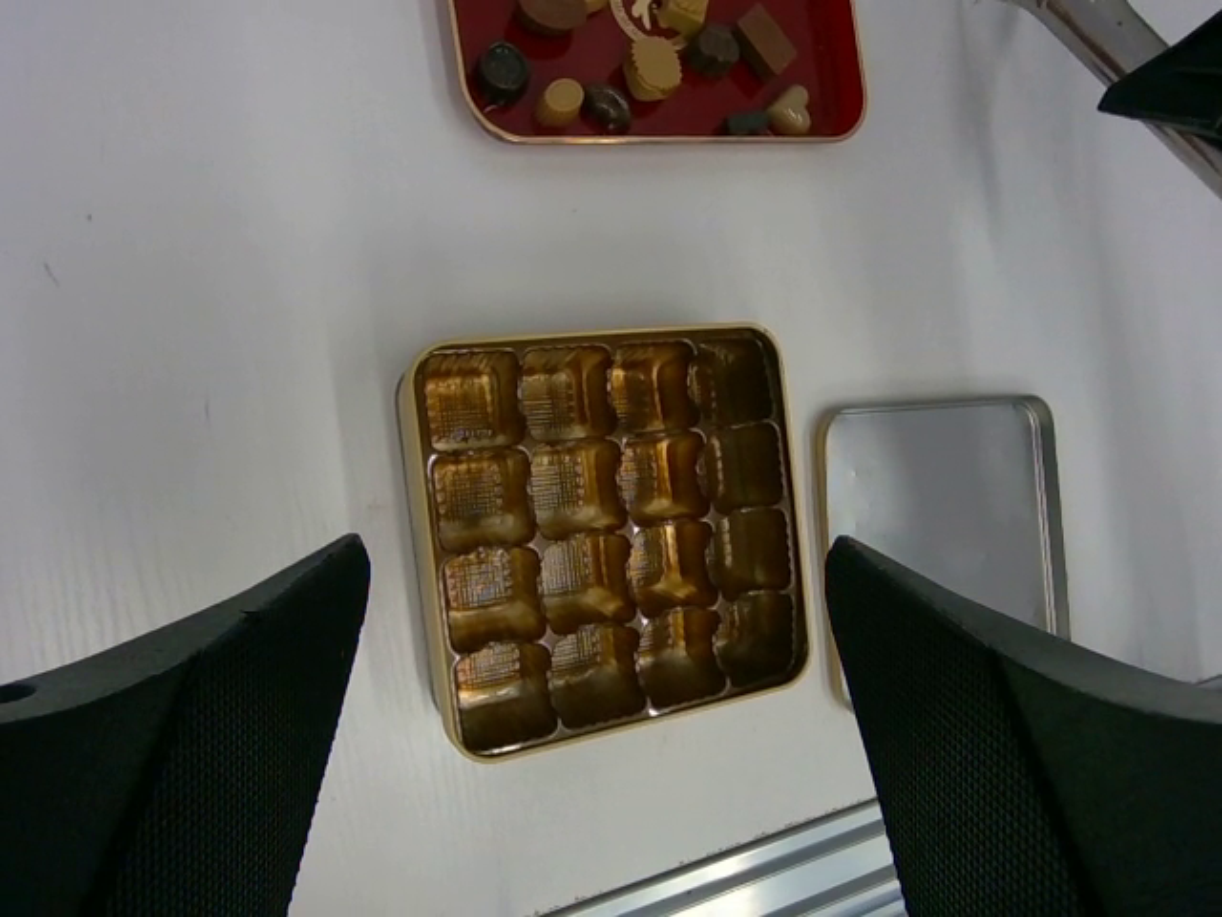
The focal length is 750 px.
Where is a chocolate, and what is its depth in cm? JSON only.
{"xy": [503, 71], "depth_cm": 36.4}
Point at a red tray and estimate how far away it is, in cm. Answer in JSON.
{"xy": [821, 27], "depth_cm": 44.2}
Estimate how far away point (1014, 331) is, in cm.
49.6
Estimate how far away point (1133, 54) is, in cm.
41.1
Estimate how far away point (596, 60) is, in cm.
39.3
